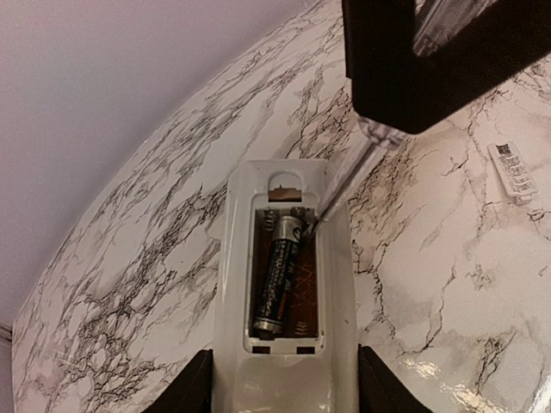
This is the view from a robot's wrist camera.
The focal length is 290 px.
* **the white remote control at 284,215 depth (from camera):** 10.5 cm
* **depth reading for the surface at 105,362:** 23.4 cm
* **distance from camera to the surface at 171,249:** 28.2 cm
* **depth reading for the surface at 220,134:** 37.3 cm
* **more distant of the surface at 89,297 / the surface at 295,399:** the surface at 89,297
